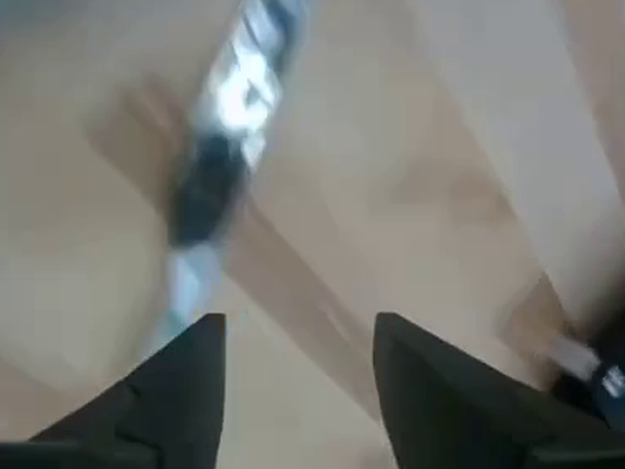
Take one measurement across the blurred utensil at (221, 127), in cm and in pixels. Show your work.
Actual size ≈ 2.2 cm
Opposite edges: (190, 117), (264, 142)
Apparent size = sqrt((264 - 190)^2 + (142 - 117)^2) = 78 px
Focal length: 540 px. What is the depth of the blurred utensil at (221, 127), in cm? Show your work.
Depth = focal length * actual size / apparent size = 540 * 2.2 / 78 = 15.2 cm
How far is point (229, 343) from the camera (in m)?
0.166
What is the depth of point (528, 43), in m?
0.171
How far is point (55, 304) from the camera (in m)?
0.141
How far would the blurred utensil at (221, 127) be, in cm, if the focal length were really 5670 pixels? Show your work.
Depth = focal length * actual size / apparent size = 5670 * 2.2 / 78 = 159.9 cm
